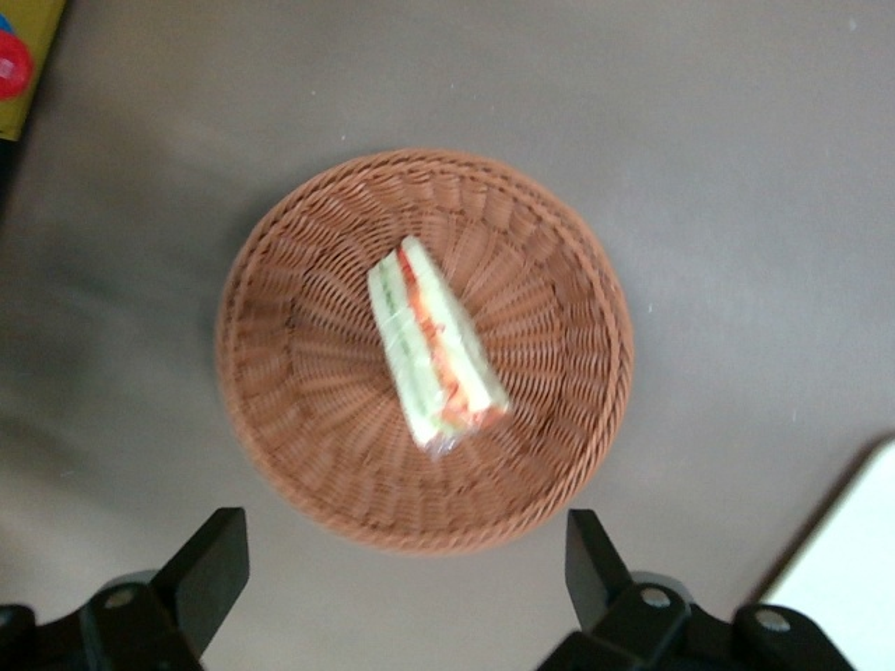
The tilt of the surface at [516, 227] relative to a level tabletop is 60°.
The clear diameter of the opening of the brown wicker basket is 27.4 cm.
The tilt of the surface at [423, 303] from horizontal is 44°.
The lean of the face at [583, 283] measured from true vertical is 24°.
